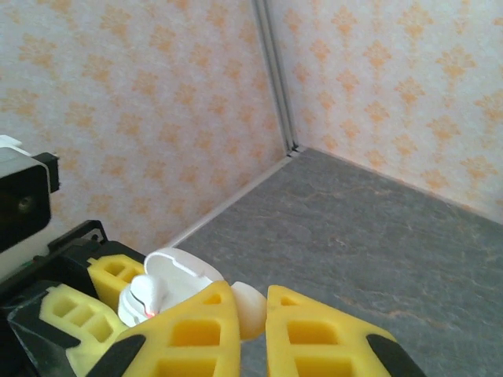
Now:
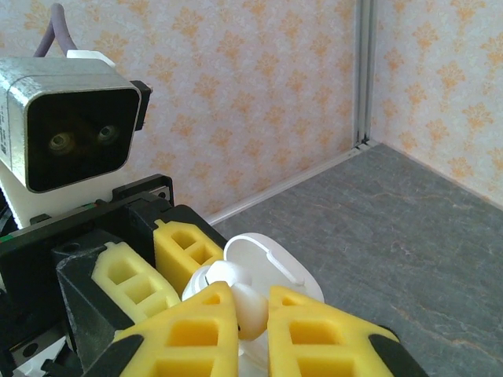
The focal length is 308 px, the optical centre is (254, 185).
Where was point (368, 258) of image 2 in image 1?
[310, 256]
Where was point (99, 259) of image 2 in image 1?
moved
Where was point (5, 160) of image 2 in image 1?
out of view
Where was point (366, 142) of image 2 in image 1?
[296, 149]
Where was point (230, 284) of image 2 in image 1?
moved
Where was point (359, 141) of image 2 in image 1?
[290, 149]
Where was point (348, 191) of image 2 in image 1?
[285, 197]
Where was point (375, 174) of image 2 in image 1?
[306, 177]
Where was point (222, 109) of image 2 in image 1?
[149, 143]
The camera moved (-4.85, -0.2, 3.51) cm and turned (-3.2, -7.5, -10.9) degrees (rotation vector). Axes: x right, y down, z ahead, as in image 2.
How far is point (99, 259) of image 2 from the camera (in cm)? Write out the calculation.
Same point in image 1: it moved, so can't triangulate
Depth by eye ≈ 11.4 cm
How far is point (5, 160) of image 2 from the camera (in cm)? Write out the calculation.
Same point in image 1: out of view, so can't triangulate
Depth by eye ≈ 10.8 cm
